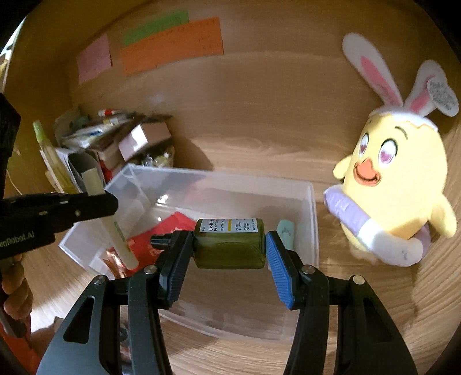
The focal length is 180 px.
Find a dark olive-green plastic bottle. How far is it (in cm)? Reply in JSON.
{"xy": [224, 244], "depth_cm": 11.8}
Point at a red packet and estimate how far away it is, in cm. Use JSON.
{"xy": [146, 254], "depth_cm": 19.0}
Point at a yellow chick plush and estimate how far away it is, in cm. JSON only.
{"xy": [368, 206], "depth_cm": 13.4}
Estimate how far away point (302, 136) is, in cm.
24.8
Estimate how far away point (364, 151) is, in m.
0.15
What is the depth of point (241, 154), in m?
0.30
